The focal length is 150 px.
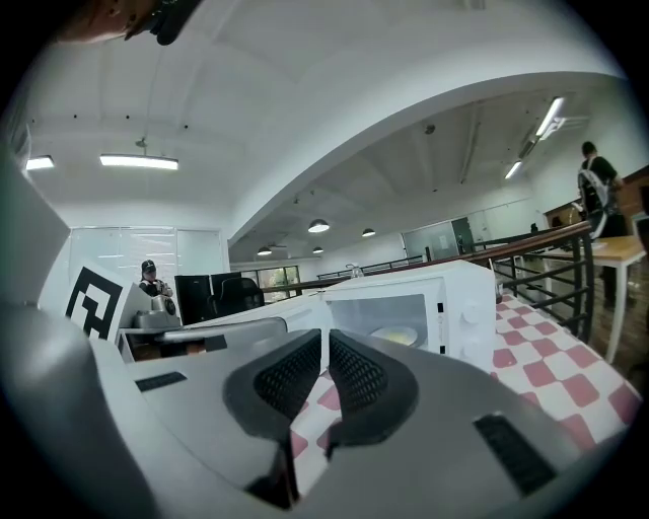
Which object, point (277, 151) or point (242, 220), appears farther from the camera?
point (242, 220)

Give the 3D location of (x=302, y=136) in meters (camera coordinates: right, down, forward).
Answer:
(-0.273, -1.401, 1.518)

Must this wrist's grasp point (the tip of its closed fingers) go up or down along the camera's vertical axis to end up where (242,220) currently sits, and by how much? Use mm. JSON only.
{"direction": "up", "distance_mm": 699}

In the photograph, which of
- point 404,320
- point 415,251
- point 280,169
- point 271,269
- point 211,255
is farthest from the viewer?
point 271,269

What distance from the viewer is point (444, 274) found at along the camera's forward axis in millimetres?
269

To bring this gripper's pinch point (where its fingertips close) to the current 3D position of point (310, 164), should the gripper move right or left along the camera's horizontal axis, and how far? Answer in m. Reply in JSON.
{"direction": "left", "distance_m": 0.149}

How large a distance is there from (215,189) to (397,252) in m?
5.609

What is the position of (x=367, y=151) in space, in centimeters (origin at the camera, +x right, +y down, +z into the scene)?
(82.9, -208.3, 265.8)

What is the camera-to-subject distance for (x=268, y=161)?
6.462 ft

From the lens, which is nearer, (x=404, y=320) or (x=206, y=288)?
(x=404, y=320)

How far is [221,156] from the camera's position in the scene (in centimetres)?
237.2

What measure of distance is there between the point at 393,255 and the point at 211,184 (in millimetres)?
5692

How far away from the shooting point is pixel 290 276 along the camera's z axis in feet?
19.222

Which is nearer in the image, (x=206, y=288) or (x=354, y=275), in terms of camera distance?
(x=354, y=275)

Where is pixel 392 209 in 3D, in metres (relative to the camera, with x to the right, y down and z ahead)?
(2.313, -1.612, 4.933)

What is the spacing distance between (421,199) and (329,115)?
14.285ft

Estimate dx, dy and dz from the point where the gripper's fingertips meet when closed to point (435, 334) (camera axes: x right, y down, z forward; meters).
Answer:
(0.251, 0.121, 0.170)

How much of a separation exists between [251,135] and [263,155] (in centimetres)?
66.0

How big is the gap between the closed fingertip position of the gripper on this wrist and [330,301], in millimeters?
379

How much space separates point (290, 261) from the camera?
592.2 cm

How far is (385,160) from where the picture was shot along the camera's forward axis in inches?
115.50

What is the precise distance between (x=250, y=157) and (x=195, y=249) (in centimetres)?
210.2

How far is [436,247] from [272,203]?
16.850 feet

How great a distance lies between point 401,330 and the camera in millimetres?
450

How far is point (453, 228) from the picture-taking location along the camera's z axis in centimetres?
410.9

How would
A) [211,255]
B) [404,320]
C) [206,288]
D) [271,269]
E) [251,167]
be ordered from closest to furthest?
[404,320] → [206,288] → [251,167] → [211,255] → [271,269]

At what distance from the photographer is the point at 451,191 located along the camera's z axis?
12.324 feet
